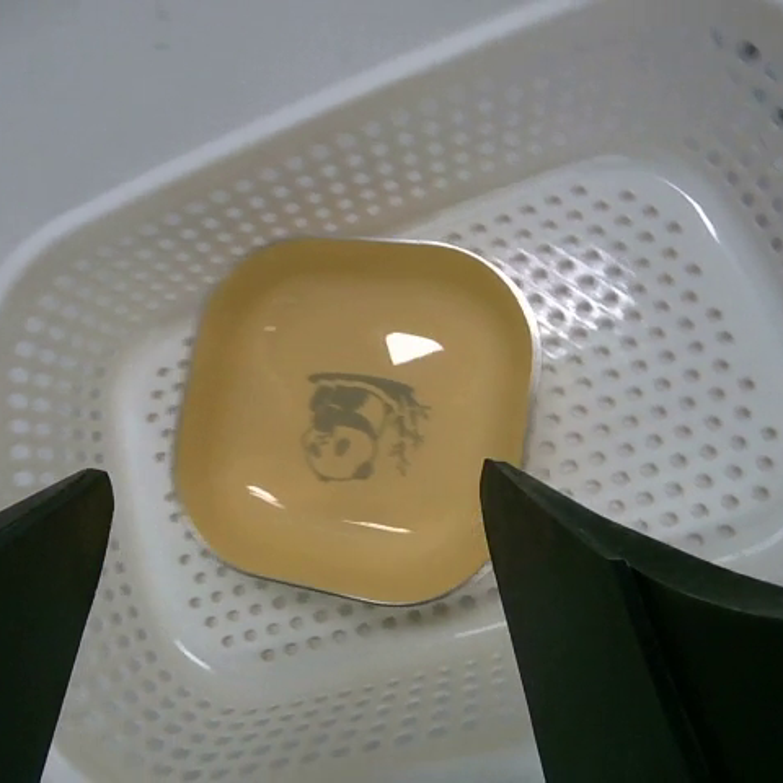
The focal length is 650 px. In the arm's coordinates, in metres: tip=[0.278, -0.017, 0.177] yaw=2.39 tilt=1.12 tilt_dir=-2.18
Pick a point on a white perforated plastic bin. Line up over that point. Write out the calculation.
White perforated plastic bin: pixel (628, 150)
Going straight down, the gripper lands at: (400, 509)
Gap right in the image ≈ 0.108 m
Gap up in the image ≈ 0.152 m
Image right, in the arm's axes = (cos(yaw), sin(yaw)) = (cos(2.39), sin(2.39)) = (-0.731, 0.683)
Image up, in the arm's axes = (-sin(yaw), cos(yaw)) = (-0.683, -0.731)
Move = gap right * image right + gap up * image up = 0.108 * (-0.731, 0.683) + 0.152 * (-0.683, -0.731) = (-0.183, -0.037) m
New position = tip + move = (0.278, -0.017) + (-0.183, -0.037) = (0.095, -0.054) m
Length of the move = sqrt((-0.183)^2 + (-0.037)^2) = 0.187 m
Lined up already (within 0.02 m)? 0.187 >= 0.02, so no
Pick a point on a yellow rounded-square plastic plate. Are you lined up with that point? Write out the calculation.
Yellow rounded-square plastic plate: pixel (364, 367)
Going straight down, the gripper lands at: (400, 509)
Gap right in the image ≈ -0.013 m
Gap up in the image ≈ 0.064 m
Image right, in the arm's axes = (cos(yaw), sin(yaw)) = (cos(2.39), sin(2.39)) = (-0.731, 0.683)
Image up, in the arm's axes = (-sin(yaw), cos(yaw)) = (-0.683, -0.731)
Move = gap right * image right + gap up * image up = -0.013 * (-0.731, 0.683) + 0.064 * (-0.683, -0.731) = (-0.034, -0.056) m
New position = tip + move = (0.278, -0.017) + (-0.034, -0.056) = (0.244, -0.073) m
Length of the move = sqrt((-0.034)^2 + (-0.056)^2) = 0.066 m
Lined up (within 0.02 m)? 0.066 >= 0.02, so no
